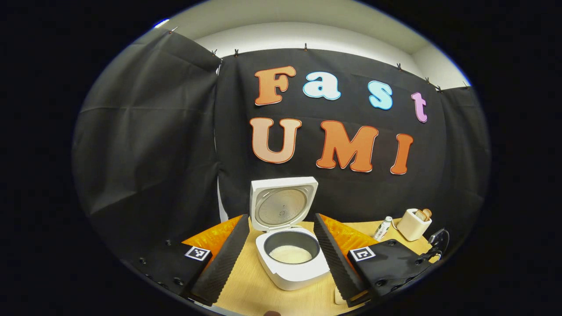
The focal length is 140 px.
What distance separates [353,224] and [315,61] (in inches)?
49.89

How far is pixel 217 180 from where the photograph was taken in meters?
0.996

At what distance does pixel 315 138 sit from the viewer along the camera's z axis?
0.801 meters

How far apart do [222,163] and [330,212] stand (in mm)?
861

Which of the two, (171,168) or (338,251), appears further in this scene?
(171,168)

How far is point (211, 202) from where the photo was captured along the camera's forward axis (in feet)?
3.028

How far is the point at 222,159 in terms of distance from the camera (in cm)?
97.7

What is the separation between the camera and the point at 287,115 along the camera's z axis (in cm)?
82.5

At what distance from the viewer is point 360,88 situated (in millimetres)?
687

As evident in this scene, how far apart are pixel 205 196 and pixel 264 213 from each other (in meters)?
0.654

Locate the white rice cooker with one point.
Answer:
[292, 270]

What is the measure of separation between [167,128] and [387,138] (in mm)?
1294

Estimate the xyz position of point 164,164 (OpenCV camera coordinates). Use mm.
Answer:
(-609, 28, 555)

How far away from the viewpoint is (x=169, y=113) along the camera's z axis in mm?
548

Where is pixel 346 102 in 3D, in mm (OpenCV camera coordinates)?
(406, -401, 725)

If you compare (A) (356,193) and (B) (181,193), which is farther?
(A) (356,193)

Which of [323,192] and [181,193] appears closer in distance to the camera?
[181,193]

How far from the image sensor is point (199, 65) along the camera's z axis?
643 mm
